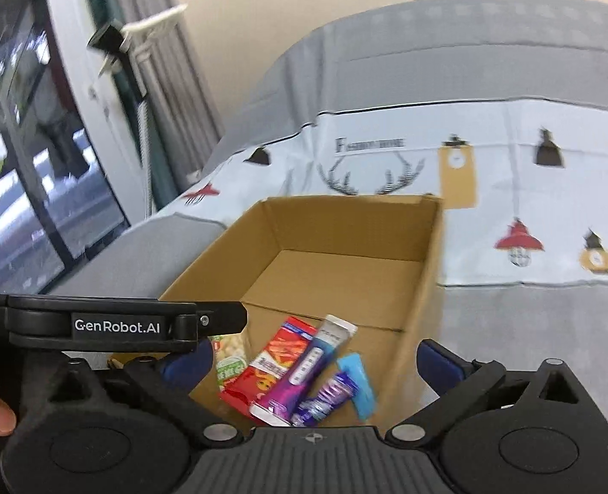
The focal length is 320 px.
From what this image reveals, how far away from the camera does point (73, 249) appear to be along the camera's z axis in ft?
6.66

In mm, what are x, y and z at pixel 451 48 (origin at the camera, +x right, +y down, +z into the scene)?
(267, -377, 465)

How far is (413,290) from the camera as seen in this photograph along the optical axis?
0.39 meters

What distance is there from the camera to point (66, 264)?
78.31 inches

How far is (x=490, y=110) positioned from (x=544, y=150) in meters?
0.11

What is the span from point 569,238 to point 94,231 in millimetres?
2758

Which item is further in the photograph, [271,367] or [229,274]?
[229,274]

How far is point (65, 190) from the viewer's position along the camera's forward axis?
1.84m

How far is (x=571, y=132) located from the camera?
0.37 metres

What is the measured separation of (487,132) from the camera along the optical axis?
44.0 centimetres

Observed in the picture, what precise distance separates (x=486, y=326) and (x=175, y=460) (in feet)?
1.27

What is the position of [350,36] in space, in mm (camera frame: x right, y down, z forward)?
(93, -453, 569)

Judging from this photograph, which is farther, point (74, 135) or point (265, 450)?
point (74, 135)

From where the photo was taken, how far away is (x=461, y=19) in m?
0.45

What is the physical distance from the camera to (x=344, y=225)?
1.494 ft

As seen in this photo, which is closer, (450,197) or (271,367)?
(271,367)

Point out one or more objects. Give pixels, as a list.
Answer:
- window [28, 171]

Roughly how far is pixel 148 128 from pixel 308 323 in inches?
27.54
